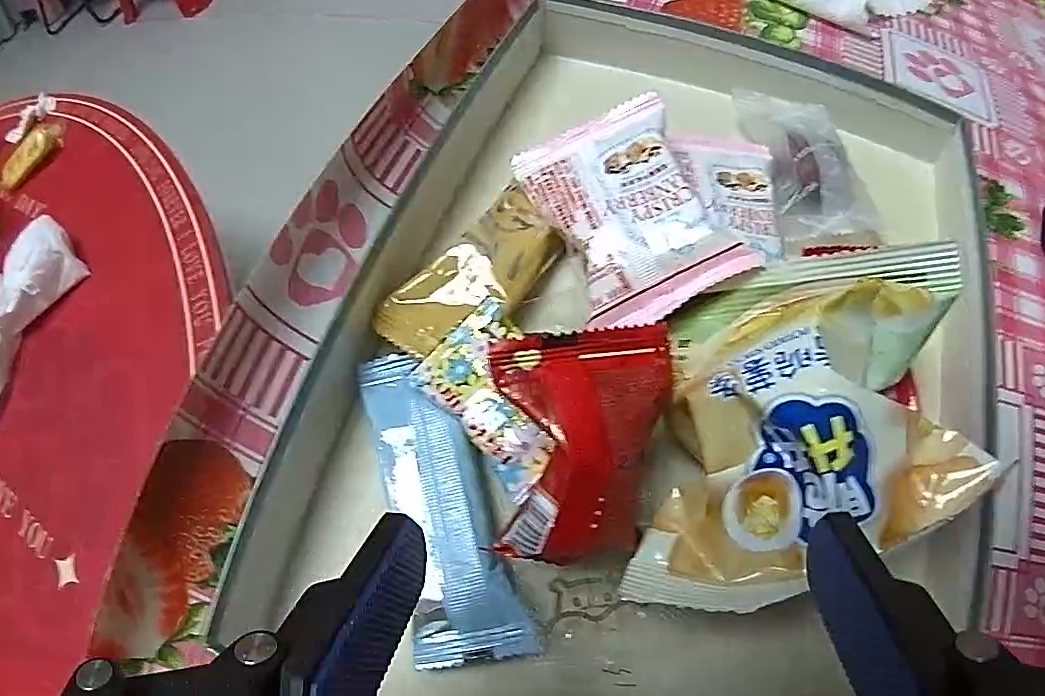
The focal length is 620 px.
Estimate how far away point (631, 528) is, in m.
0.16
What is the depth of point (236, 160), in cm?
98.3
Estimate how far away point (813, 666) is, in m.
0.17
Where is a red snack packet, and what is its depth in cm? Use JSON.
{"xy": [593, 386], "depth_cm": 14.3}
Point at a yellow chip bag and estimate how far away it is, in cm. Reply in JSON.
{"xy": [788, 427], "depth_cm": 13.8}
